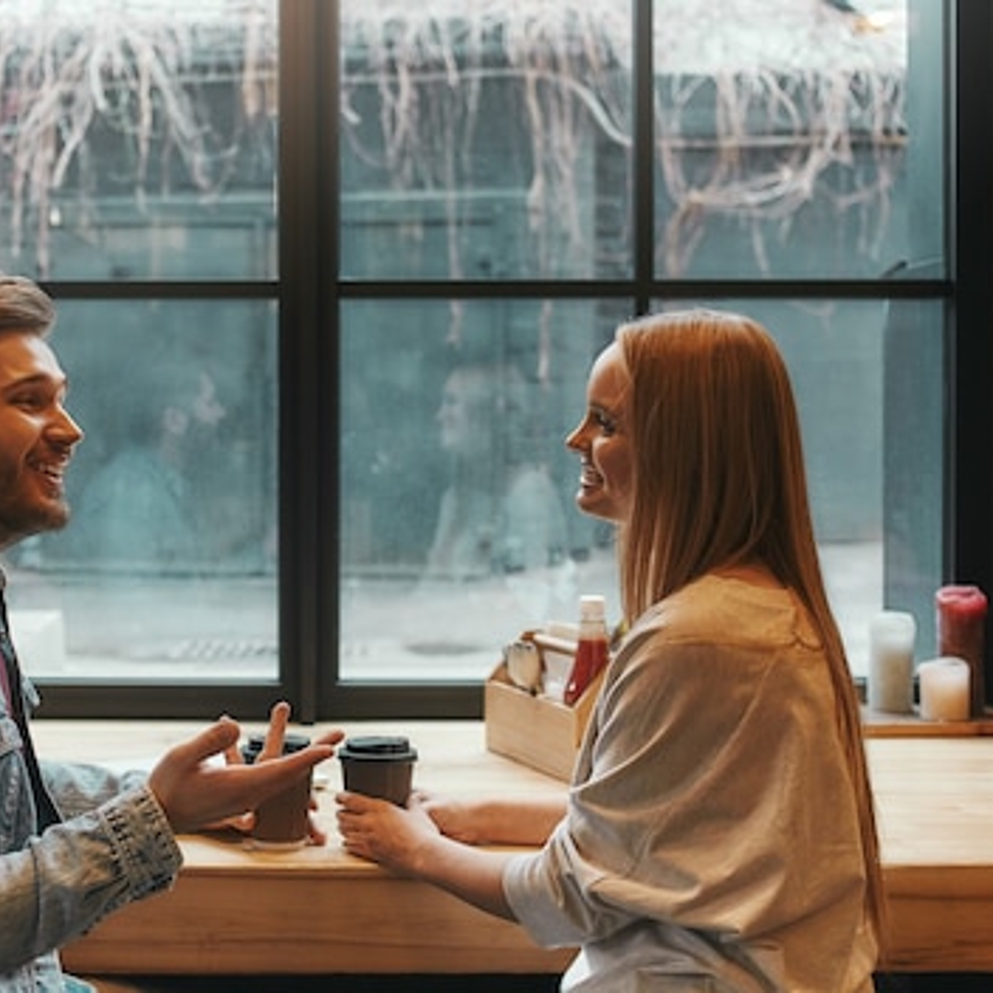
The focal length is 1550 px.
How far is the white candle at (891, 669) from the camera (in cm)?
268.4
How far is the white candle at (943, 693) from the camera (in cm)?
261.1
